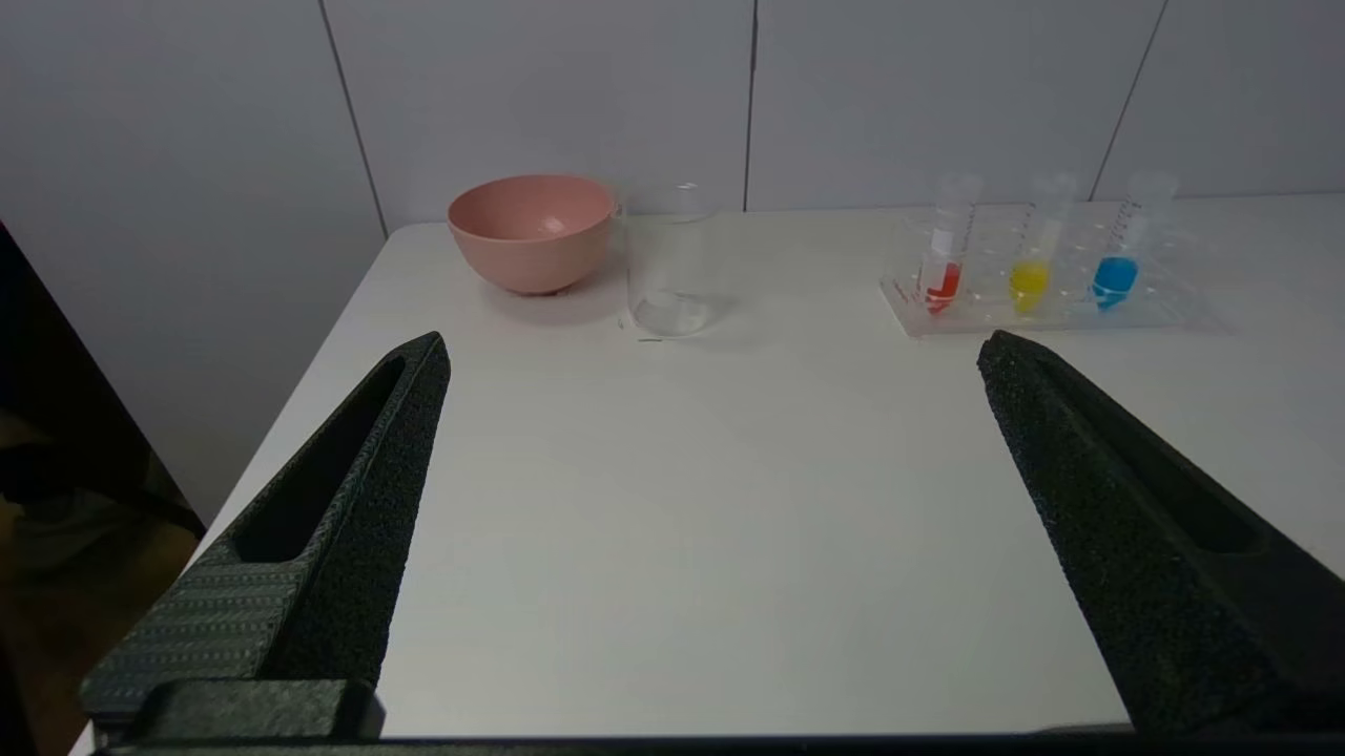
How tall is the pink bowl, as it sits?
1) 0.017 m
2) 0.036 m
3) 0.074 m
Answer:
3
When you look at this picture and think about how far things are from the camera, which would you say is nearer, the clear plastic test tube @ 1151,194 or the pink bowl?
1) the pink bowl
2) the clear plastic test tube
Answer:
2
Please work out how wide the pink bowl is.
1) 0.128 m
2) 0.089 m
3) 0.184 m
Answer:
1
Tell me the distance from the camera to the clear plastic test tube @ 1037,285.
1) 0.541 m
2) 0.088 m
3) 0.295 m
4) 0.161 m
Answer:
1
